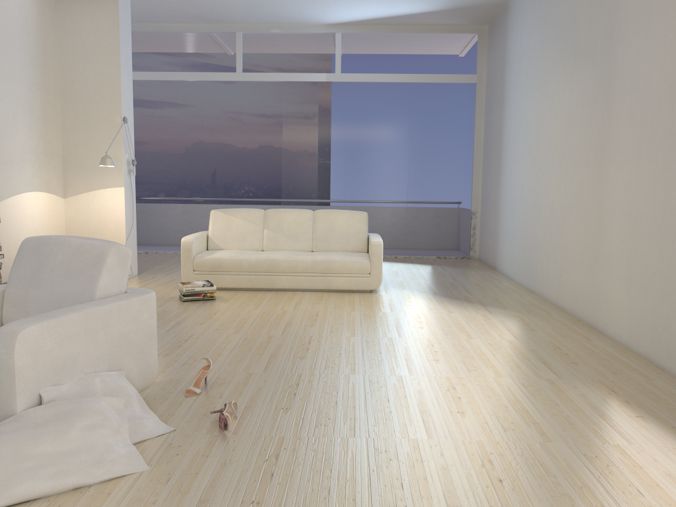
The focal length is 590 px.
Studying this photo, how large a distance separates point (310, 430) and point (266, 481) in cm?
50

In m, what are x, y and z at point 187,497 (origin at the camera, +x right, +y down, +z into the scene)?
(-0.55, 0.89, 2.14)

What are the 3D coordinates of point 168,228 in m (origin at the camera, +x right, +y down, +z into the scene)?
(-3.06, -0.46, 10.55)

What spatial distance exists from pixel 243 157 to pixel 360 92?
6332 millimetres

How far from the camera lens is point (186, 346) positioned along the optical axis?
4.11 metres

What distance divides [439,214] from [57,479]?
7.76m

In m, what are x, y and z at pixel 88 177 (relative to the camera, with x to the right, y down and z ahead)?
(-2.88, -0.88, 6.77)

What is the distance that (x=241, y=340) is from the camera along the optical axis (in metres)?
4.28

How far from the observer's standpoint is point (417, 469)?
2.37m

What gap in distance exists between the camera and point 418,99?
9100mm

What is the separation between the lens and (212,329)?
15.1 feet

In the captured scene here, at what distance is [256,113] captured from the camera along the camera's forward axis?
14925 mm

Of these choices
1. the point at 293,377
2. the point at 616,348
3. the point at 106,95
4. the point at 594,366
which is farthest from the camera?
the point at 106,95

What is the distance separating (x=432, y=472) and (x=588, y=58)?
410 cm

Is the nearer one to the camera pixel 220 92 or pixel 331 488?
pixel 331 488

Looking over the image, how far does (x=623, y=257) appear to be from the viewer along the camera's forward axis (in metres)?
4.32

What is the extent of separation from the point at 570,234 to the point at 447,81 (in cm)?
444

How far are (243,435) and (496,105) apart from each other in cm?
689

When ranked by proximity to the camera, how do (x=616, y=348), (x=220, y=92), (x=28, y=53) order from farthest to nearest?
1. (x=220, y=92)
2. (x=28, y=53)
3. (x=616, y=348)

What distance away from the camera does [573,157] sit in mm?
5338

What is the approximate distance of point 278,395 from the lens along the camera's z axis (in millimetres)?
3181

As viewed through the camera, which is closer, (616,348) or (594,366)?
(594,366)
